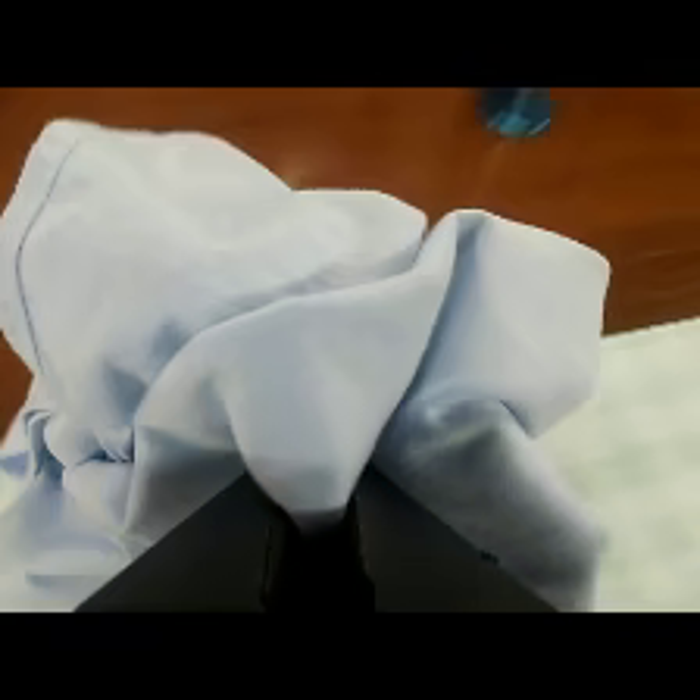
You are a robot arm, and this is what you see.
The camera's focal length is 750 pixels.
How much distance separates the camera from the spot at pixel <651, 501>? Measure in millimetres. 736 millimeters
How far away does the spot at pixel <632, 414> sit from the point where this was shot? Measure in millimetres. 786 millimeters
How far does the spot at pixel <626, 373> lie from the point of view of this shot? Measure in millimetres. 812 millimeters
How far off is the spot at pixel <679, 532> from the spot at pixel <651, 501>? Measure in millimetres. 37 millimeters
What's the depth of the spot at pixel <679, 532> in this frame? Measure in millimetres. 723 millimeters
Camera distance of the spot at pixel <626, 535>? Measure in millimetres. 714 millimeters
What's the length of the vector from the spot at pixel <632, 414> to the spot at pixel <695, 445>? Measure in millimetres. 69 millimeters
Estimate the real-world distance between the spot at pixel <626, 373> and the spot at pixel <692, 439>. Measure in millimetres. 93 millimeters
